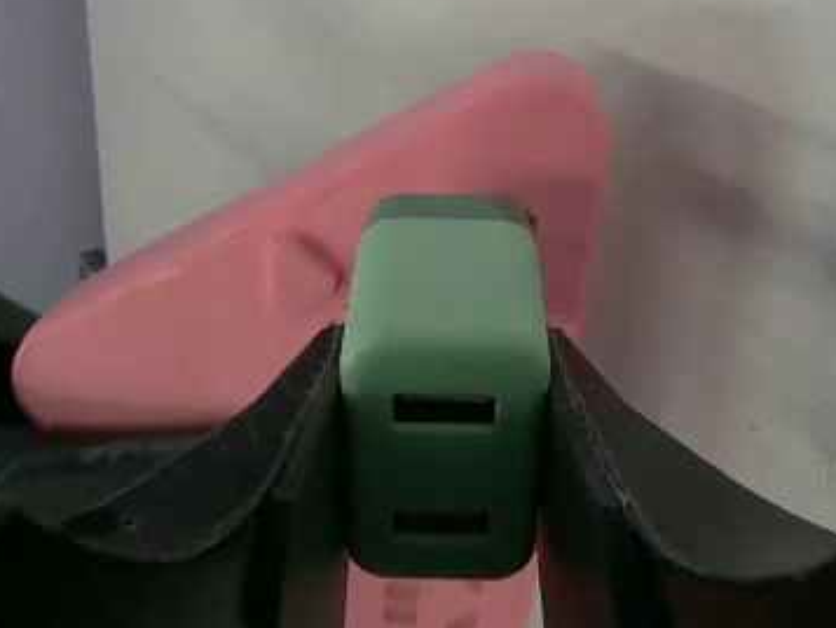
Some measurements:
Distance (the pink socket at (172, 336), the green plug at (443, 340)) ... 9.0cm
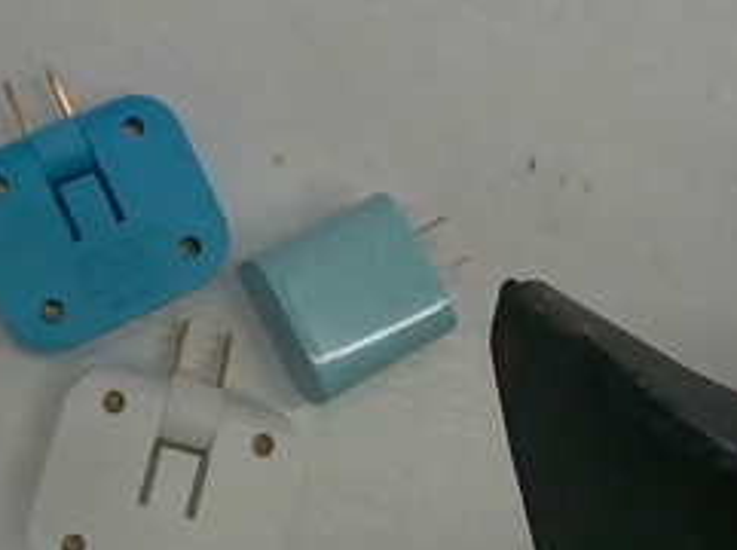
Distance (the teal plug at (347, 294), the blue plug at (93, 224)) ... 6.8cm
